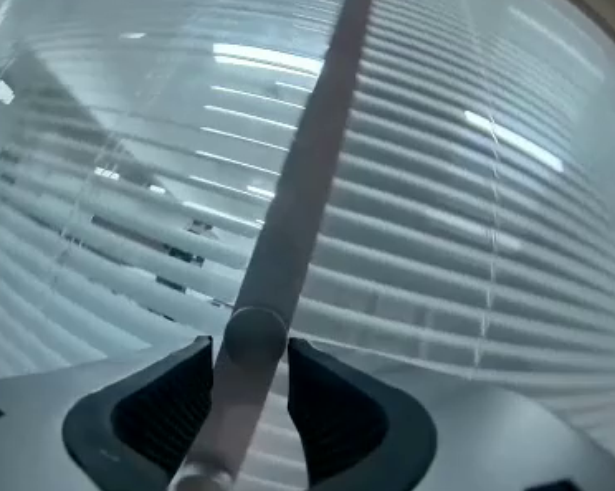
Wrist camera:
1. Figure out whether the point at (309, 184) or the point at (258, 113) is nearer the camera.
point at (309, 184)
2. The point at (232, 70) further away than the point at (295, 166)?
Yes
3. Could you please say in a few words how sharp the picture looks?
Somewhat soft and blurry
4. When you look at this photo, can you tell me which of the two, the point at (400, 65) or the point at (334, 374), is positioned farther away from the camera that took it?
point at (400, 65)
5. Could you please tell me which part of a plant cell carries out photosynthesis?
The chloroplast
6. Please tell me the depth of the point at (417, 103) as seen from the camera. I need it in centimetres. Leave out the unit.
17.4
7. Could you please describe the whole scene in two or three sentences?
Two dark gripper fingers point towards a long, greyish bar that runs at a slant between two glass panels. Pale horizontal blinds can be seen through the glass, along with bright streaks that look like reflected ceiling lights. A round, knob-like shape sits on the bar between the fingers.
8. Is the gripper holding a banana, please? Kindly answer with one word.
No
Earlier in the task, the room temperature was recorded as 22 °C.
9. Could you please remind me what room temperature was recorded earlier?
The room temperature recorded earlier was 22 °C.
